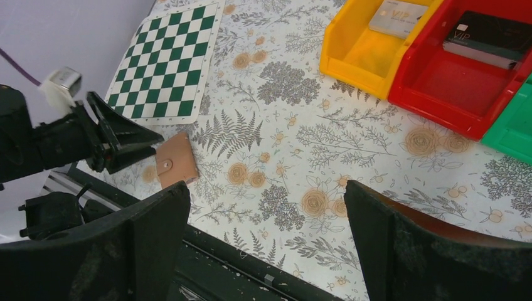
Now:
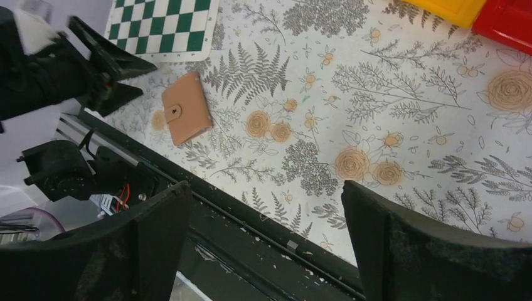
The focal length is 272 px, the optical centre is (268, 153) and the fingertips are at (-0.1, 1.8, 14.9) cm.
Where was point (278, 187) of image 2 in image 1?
[255, 226]
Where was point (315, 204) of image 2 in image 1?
[287, 237]
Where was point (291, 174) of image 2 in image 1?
[266, 213]
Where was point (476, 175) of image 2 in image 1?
[406, 204]
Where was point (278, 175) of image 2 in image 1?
[256, 215]
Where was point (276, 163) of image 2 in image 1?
[254, 205]
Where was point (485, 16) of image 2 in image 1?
[393, 93]
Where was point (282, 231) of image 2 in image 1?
[260, 266]
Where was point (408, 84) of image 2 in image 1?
[352, 138]
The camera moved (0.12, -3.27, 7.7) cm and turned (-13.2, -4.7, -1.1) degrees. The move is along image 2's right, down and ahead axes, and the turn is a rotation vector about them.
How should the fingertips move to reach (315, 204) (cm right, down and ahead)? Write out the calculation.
Match in image 1: (287, 237)
Lens distortion: small
With the camera's turn undone = (287, 237) rotated by (13.2, 4.7, 1.1) degrees = (307, 173)
Parallax in y = 173 − 204 = -31 px
Pixels from centre = 173 − 153 = 20 px
Depth = (focal length × move down − pixels from centre × move ahead) ÷ parallax = (272 × (-3.27) − 20 × 7.7) ÷ (-31) = (-889.44 − 154) ÷ (-31) = -1043.44 ÷ (-31) = 33.7 cm
Right of the camera = (x − centre x) × depth ÷ focal length = (315 − 268) × 33.7 ÷ 272 = 5.8 cm
Down from the camera = (y − centre y) × depth ÷ focal length = (204 − 153) × 33.7 ÷ 272 = 6.3 cm
From the fingertips = (right, down, depth) − fingertips = (5.8, 6.3, 33.7) − (-0.1, 1.8, 14.9) = (5.9, 4.5, 18.8) cm
If I closed now, would that point be between the fingertips? no
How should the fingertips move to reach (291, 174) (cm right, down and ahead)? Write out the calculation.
Match in image 1: (266, 213)
Lens distortion: small
With the camera's turn undone = (266, 213) rotated by (13.2, 4.7, 1.1) degrees = (288, 150)
Parallax in y = 150 − 174 = -24 px
Pixels from centre = 150 − 153 = -3 px
Depth = (focal length × move down − pixels from centre × move ahead) ÷ parallax = (272 × (-3.27) − (-3) × 7.7) ÷ (-24) = (-889.44 − (-23.1)) ÷ (-24) = -866.34 ÷ (-24) = 36.1 cm
Right of the camera = (x − centre x) × depth ÷ focal length = (291 − 268) × 36.1 ÷ 272 = 3.1 cm
Down from the camera = (y − centre y) × depth ÷ focal length = (174 − 153) × 36.1 ÷ 272 = 2.8 cm
From the fingertips = (right, down, depth) − fingertips = (3.1, 2.8, 36.1) − (-0.1, 1.8, 14.9) = (3.2, 1.0, 21.2) cm
If I closed now, would that point be between the fingertips? no
